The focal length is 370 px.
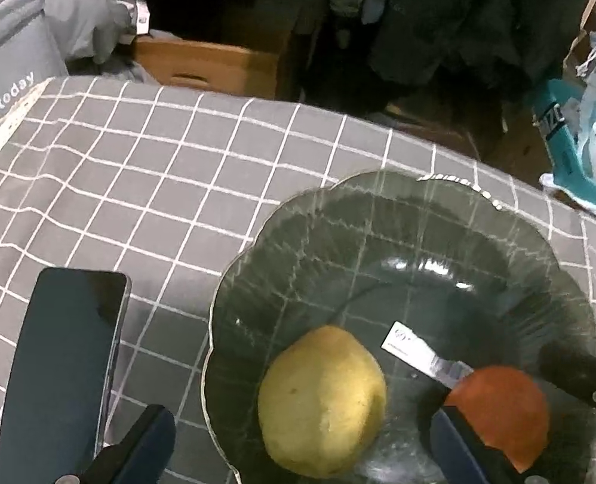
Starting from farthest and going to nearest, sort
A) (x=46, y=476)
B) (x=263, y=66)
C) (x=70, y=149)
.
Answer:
1. (x=263, y=66)
2. (x=70, y=149)
3. (x=46, y=476)

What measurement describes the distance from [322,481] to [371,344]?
90 millimetres

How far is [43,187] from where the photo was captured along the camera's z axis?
0.251m

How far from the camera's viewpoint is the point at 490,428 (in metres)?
0.151

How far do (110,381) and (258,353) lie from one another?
3.70 inches

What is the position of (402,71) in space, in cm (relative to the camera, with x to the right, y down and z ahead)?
(13.6, -23.5, 44.3)

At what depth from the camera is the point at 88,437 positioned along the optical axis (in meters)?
0.162

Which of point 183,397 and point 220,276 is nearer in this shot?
point 183,397

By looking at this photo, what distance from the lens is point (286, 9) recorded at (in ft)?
1.469

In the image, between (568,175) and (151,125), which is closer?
(151,125)

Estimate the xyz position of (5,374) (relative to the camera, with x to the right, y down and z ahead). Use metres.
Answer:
(-0.200, 0.078, 0.177)

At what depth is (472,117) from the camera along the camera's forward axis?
2.394 ft

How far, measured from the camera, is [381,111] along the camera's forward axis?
749mm

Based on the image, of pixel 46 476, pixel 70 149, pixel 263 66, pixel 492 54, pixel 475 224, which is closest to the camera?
pixel 46 476

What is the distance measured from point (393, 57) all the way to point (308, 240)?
333mm

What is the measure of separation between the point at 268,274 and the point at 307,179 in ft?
0.294

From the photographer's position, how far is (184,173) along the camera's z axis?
27.4 cm

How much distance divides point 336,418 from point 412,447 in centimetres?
8.3

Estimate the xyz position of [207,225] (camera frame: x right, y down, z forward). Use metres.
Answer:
(-0.064, -0.013, 0.257)

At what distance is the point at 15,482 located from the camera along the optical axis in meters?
0.133

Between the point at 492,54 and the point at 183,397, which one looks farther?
the point at 492,54

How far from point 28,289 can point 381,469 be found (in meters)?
0.266

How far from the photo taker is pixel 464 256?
0.248 m
